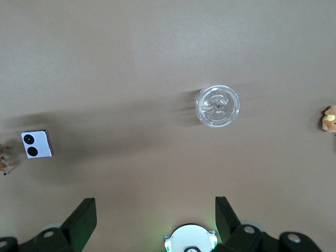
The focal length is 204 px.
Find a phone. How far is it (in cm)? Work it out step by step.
Pixel: (37, 144)
Edges: (33, 130), (40, 157)
Size in pixels = sqrt((40 - 33)**2 + (157 - 130)**2) = 28 px
True size ~ 8.5 cm
Depth = focal length * true size / size in pixels = 204 * 8.5 / 28 = 61.9 cm
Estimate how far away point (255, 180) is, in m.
0.666
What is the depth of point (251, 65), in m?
0.567
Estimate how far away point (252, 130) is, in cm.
61.9
